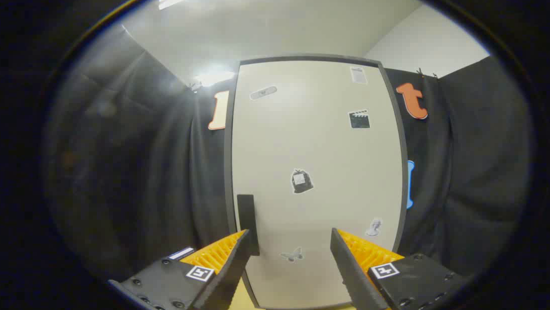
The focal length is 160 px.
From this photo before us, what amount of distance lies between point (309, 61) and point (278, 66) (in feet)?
0.231

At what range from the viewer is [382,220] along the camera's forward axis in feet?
0.796

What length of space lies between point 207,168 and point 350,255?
0.895 m

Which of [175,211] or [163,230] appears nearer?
[163,230]

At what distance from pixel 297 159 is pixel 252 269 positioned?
27.8 cm

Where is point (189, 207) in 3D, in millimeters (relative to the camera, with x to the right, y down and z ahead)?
(-513, 339, 827)

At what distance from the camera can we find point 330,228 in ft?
0.840

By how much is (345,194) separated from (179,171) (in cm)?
87.4

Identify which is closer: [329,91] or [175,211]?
[329,91]

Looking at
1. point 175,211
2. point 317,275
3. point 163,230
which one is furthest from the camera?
point 175,211

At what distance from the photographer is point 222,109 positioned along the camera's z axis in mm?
917

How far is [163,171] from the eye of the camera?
2.364ft

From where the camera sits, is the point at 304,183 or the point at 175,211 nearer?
the point at 304,183

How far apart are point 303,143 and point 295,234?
189 mm

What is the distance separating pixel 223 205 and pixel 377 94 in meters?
0.858

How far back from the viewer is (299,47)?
1220 mm

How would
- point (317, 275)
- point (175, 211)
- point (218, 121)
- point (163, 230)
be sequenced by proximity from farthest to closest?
point (218, 121) > point (175, 211) > point (163, 230) > point (317, 275)

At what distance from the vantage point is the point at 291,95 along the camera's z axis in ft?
0.984

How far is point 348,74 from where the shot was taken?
0.959 ft

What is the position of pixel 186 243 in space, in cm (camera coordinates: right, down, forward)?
(-53.8, 57.1, 72.2)

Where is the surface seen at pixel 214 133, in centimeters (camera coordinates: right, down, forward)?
(-35.0, -14.2, 90.0)

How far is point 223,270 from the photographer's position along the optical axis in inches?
2.79

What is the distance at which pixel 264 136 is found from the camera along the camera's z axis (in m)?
0.295
